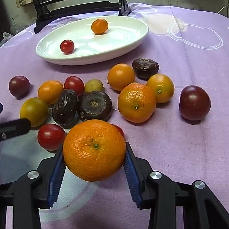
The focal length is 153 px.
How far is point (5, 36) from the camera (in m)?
1.043
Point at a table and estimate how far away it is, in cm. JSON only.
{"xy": [218, 162], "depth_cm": 11.4}
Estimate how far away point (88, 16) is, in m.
0.506
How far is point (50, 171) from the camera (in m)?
0.079
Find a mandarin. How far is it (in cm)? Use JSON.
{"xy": [94, 150], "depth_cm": 9.2}
